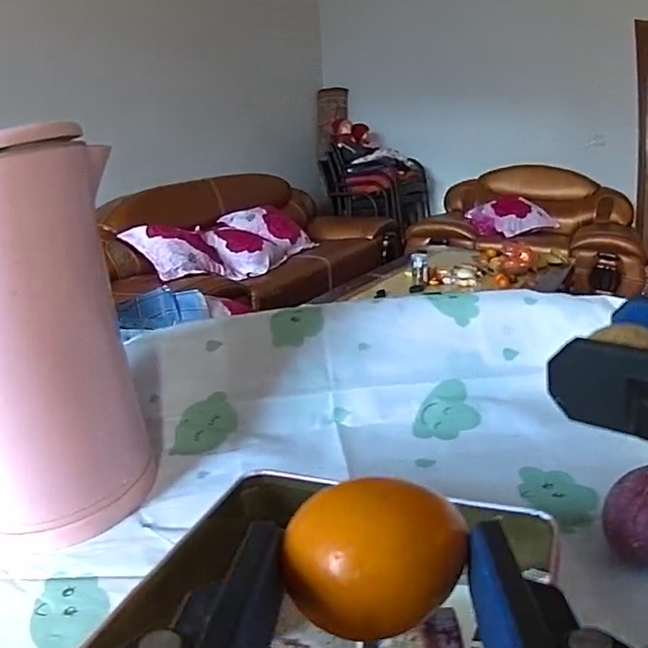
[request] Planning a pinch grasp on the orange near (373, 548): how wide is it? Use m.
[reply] I'd estimate 0.037 meters.
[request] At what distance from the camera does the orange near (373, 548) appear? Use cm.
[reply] The orange near (373, 548) sits about 10.4 centimeters away.
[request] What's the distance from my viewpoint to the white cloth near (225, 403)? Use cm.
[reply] Close to 40.9 centimeters.
